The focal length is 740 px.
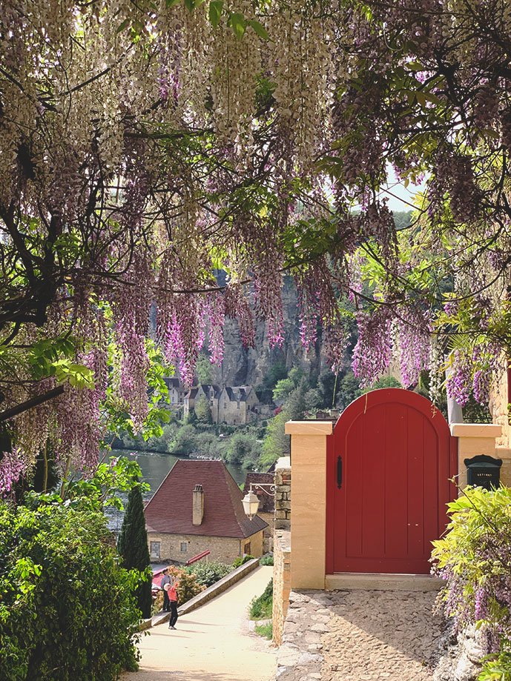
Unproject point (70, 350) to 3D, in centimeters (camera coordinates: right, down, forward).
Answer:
(-76, 4, 303)

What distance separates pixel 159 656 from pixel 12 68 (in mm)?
8110

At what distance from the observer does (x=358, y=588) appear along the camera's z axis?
19.2 feet

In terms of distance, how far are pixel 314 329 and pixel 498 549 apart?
144cm

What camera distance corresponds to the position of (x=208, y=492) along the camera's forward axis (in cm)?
3077

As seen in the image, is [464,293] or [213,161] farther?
[464,293]

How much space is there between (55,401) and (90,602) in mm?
1704

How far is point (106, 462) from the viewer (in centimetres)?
1229

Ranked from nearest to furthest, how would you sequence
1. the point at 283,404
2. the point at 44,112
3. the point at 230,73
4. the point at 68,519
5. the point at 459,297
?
the point at 230,73
the point at 44,112
the point at 459,297
the point at 68,519
the point at 283,404

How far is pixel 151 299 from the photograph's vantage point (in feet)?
12.3

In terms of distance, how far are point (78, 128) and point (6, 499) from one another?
6.99 m

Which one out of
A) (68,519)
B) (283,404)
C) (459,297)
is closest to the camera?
(459,297)

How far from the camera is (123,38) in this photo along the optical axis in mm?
2764

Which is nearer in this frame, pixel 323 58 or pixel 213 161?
pixel 323 58

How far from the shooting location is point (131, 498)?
1599 centimetres

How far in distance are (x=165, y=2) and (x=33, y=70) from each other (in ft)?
2.64

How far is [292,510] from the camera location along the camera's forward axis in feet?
19.9

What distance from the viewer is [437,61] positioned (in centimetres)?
301

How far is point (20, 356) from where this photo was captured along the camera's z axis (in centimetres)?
497

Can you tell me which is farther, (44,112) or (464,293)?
(464,293)

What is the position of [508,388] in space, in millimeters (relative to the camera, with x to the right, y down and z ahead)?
(2226, 424, 6500)

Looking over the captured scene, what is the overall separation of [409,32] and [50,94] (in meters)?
1.50

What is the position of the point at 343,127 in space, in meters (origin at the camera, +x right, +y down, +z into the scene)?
(0.37, -0.91, 3.14)
